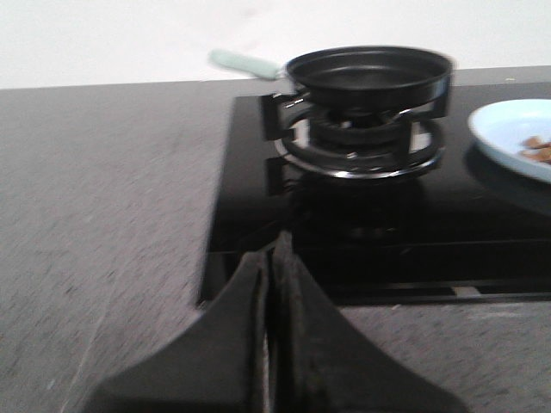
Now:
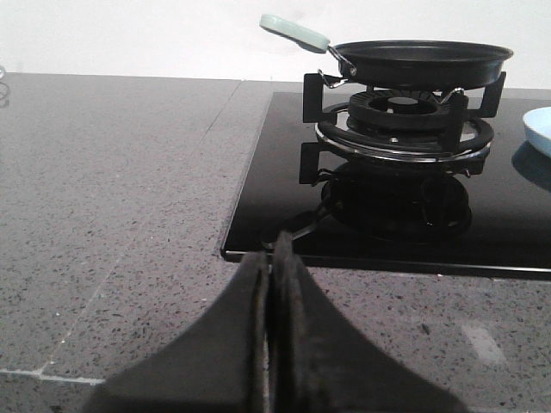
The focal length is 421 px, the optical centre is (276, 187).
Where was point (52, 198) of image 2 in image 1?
[27, 254]
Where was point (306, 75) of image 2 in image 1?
[262, 96]
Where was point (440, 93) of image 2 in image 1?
[390, 111]
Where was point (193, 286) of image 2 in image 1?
hidden
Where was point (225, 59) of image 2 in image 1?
[182, 62]
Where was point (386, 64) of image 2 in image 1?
[338, 90]
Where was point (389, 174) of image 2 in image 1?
[349, 194]
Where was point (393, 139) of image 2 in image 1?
[351, 155]
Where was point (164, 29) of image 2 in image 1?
[116, 36]
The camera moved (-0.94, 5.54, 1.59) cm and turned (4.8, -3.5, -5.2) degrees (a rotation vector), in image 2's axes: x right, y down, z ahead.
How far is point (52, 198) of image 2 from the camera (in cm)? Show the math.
Match in image 1: (27, 254)
Lens distortion: small
Corrected for the turn = (27, 254) rotated by (-4.8, 3.5, 5.2) degrees = (51, 266)
Parallax in y = 266 - 198 = 68 px
Pixels from centre = 266 - 187 = 79 px
Depth = (focal length · move down - pixels from centre · move ahead) / parallax = (421 · 5.54 - 79 · 1.59) / 68 = (2332.34 - 125.61) / 68 = 2206.73 / 68 = 32.5 cm
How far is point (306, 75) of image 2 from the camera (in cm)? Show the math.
Match in image 1: (262, 96)
Lens distortion: small
Corrected for the turn = (262, 96) rotated by (-4.8, 3.5, 5.2) degrees = (294, 133)
Parallax in y = 133 - 75 = 58 px
Pixels from centre = 133 - 187 = -54 px
Depth = (focal length · move down - pixels from centre · move ahead) / parallax = (421 · 5.54 - (-54) · 1.59) / 58 = (2332.34 - (-85.86)) / 58 = 2418.2 / 58 = 41.7 cm
